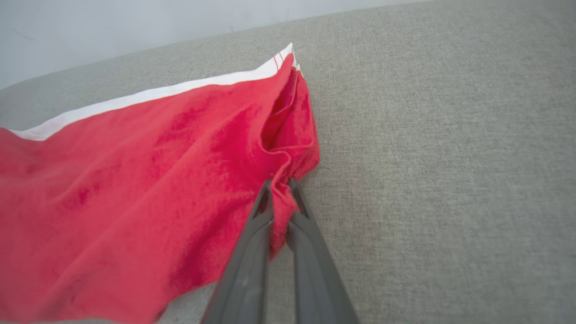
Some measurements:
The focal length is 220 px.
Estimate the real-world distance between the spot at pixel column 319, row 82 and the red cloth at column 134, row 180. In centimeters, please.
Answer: ~14.1 cm
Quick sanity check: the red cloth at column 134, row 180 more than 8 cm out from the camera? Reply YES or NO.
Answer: YES
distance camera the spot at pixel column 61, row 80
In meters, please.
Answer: ~0.277 m
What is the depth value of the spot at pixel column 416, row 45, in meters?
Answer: ~0.166 m
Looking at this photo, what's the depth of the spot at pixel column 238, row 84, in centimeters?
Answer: ~16.2 cm
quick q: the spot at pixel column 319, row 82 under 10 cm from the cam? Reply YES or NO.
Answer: NO
